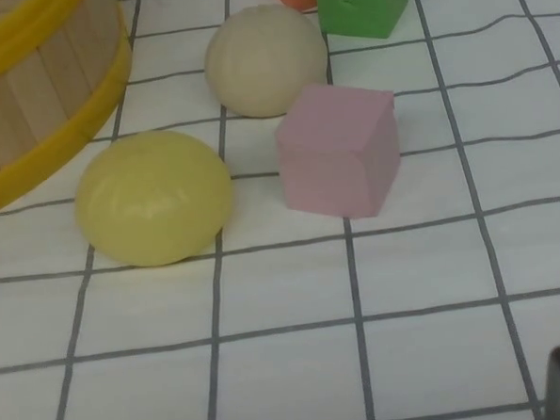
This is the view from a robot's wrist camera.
Work out how far the spot at x=66, y=272 is from the camera's viewpoint. Tell me briefly.
=> About 32 cm.
What distance separates the spot at x=482, y=80 from the camera? Tell me briefly.
=> Close to 36 cm.
Find the depth of the spot at x=12, y=301. Answer in a sentence.
=> Its depth is about 31 cm.
how far the spot at x=66, y=272 from the spot at x=276, y=72
Answer in a sentence.
=> It comes to 11 cm.
Less than 60 cm between the lens and the spot at x=107, y=17?
=> yes
At what distance from the camera does the spot at x=66, y=128 appear? Tell me briefly.
=> 36 cm.
Distance of the spot at x=117, y=410 from the lens? Answer in a sentence.
=> I'd say 27 cm.
How far away does the spot at x=276, y=72 sit from the point where this was shot? Answer in a sentence.
=> That's 34 cm.
